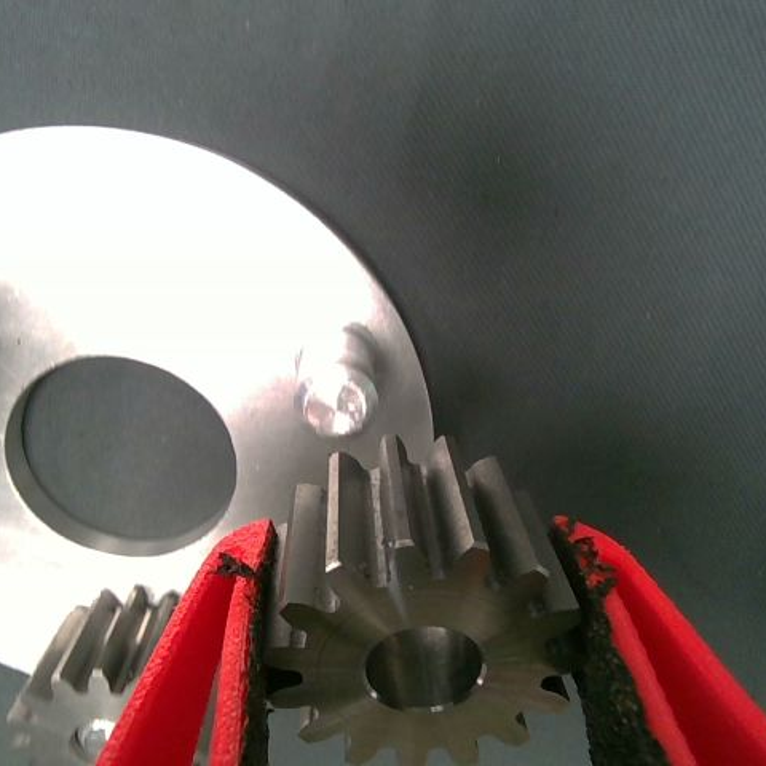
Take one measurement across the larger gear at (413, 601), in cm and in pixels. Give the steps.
Actual size ≈ 3.7 cm
Opposite edges: (276, 597), (576, 606)
Size in the image = √((576 - 276)² + (606 - 597)²) = 300 px
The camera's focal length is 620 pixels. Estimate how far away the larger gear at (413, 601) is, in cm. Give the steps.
Depth = focal length × actual size / size in the image = 620 × 3.7 / 300 = 7.6 cm
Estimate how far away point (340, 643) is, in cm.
7.6
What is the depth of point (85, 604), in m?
0.152
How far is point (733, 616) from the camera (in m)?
0.170
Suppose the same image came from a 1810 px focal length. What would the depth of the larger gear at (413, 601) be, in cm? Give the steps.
Depth = focal length × actual size / size in the image = 1810 × 3.7 / 300 = 22.3 cm
